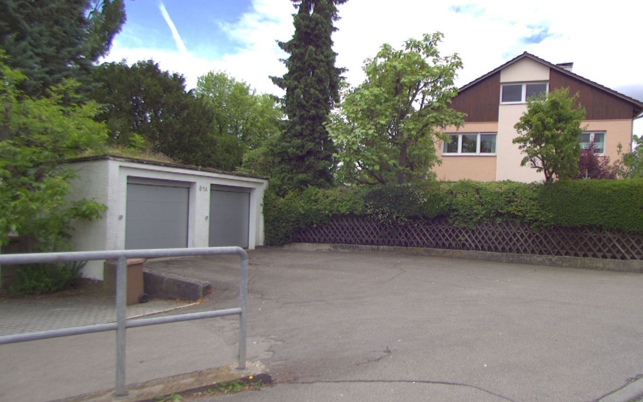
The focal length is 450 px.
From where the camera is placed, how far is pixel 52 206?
9.63 meters

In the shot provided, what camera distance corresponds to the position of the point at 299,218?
620 inches

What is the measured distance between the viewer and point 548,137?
11.0m

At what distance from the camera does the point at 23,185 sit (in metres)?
10.6

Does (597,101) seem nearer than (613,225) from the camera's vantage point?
No

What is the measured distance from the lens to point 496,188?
12.2m

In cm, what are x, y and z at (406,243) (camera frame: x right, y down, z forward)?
(277, 132, 1419)

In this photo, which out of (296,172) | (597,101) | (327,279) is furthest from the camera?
(597,101)

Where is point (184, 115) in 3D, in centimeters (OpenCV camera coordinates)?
(-734, -443, 2488)

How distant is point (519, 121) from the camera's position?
11.3 meters

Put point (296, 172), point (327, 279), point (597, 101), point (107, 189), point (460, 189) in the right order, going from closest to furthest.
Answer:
point (327, 279)
point (107, 189)
point (460, 189)
point (296, 172)
point (597, 101)

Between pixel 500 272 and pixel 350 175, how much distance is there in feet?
34.1

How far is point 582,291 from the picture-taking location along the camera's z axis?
26.3ft

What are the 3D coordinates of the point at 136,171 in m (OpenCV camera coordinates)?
(-4.69, -0.72, 11.84)

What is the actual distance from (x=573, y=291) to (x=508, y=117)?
16.5 metres

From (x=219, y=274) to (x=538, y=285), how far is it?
23.7ft

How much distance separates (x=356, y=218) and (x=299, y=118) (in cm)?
422

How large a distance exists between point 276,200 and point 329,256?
348 centimetres

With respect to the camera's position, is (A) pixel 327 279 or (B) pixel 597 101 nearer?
(A) pixel 327 279

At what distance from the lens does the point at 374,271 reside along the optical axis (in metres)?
10.7

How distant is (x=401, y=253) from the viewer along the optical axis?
13922 mm

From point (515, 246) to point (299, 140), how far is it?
8.04 metres

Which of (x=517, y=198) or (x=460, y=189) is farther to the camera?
(x=460, y=189)
